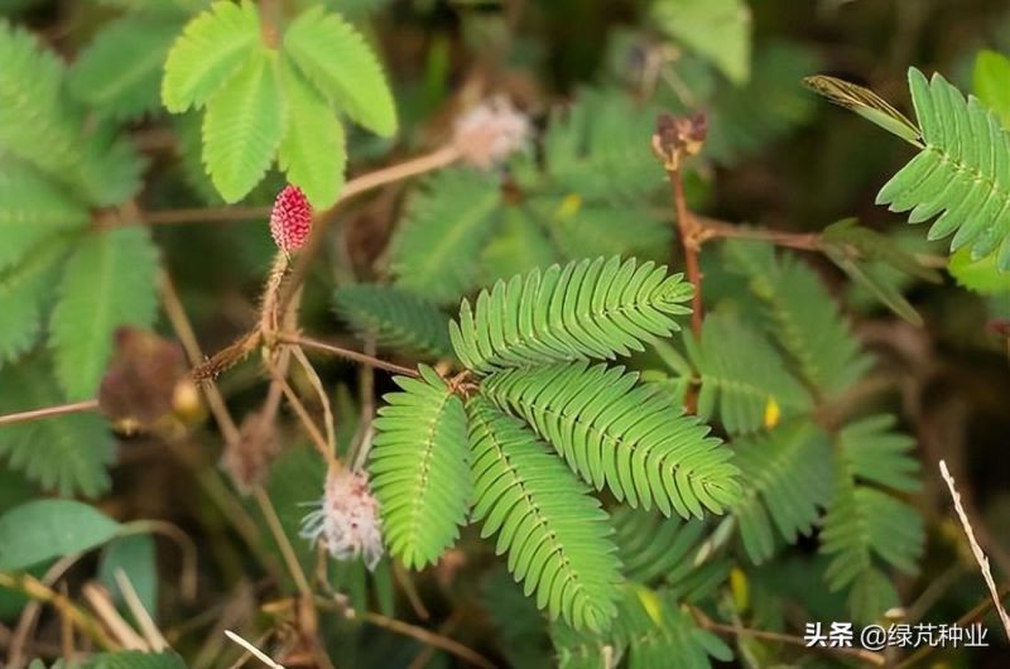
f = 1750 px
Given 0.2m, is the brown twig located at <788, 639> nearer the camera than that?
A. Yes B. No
B.
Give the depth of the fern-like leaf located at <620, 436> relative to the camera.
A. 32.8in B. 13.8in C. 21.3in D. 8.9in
B.
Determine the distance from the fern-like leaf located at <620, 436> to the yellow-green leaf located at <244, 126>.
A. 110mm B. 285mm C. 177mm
A.
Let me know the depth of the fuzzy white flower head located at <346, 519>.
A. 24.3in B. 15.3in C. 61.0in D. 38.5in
B.
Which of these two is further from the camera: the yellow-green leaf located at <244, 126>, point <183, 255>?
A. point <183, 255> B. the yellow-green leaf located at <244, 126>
A.
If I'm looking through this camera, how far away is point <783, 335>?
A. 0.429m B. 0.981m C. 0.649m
A.
